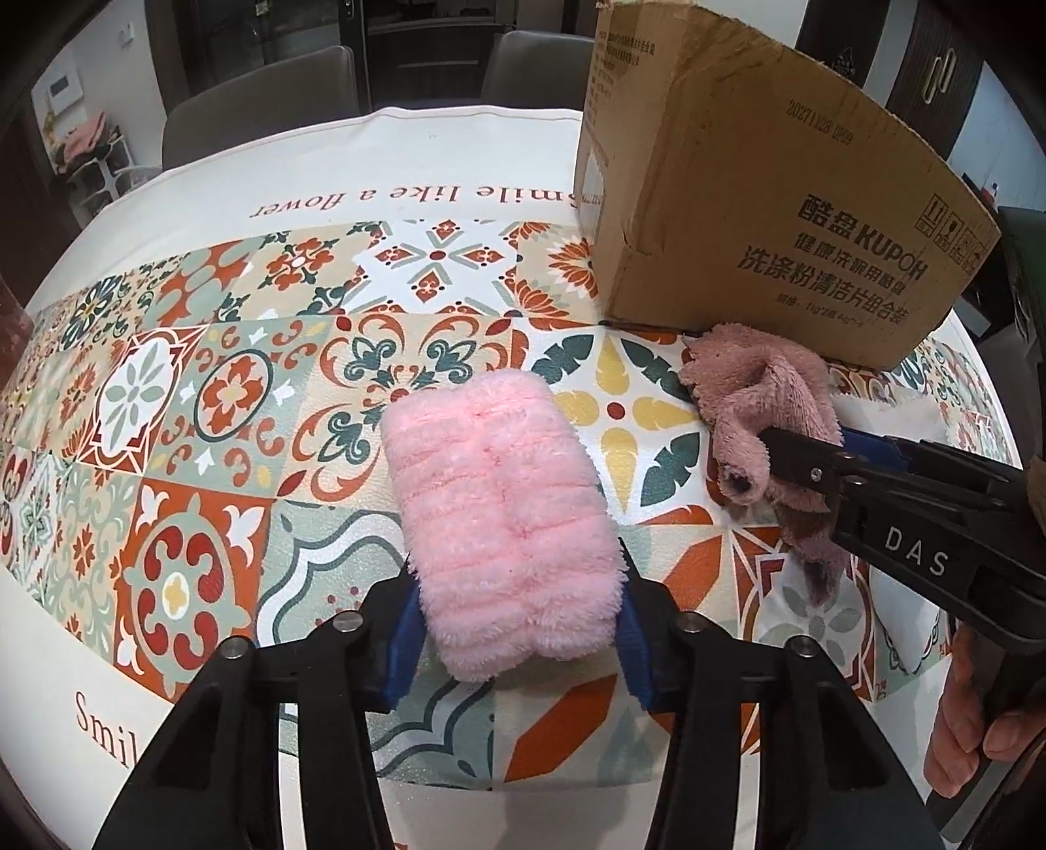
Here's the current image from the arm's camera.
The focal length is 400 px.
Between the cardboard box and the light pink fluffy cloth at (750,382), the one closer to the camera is the cardboard box.
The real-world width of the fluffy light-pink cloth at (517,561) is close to 51 mm.
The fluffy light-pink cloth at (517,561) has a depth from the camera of 91 mm.
